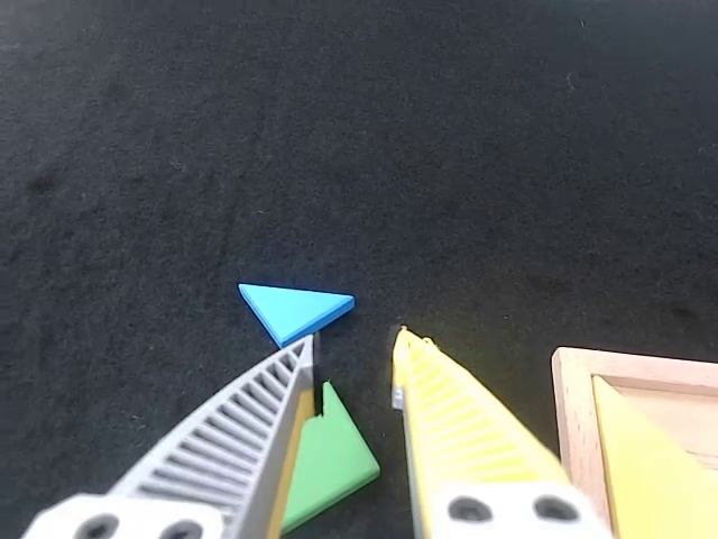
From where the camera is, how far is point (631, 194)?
0.688 ft

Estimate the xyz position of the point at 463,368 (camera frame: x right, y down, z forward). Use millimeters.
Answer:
(38, 34, 166)

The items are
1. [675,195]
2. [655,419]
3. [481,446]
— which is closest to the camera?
[481,446]

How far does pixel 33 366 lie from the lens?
170 millimetres

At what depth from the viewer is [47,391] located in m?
0.165

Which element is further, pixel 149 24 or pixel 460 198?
pixel 149 24

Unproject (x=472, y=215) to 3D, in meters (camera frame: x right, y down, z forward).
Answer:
(0.051, -0.019, 0.205)

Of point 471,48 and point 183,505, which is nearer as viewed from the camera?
point 183,505

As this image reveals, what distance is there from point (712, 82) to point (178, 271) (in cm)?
27.0

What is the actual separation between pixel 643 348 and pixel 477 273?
2.30 inches

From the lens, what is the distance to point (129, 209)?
0.212m

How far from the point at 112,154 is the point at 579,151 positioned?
0.685ft

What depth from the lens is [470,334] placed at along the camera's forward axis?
173mm

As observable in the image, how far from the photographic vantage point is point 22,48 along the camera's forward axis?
0.289 m

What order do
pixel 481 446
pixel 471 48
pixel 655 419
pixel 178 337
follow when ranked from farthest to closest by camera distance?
pixel 471 48, pixel 178 337, pixel 655 419, pixel 481 446

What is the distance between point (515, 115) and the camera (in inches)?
9.51

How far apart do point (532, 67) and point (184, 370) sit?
8.77 inches

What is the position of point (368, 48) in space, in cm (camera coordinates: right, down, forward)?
(1.2, -11.7, 28.0)

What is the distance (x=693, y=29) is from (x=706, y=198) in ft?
0.444

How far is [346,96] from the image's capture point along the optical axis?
255 millimetres

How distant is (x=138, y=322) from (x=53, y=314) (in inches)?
1.24

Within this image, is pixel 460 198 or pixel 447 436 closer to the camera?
pixel 447 436

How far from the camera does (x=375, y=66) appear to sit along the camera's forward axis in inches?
10.60
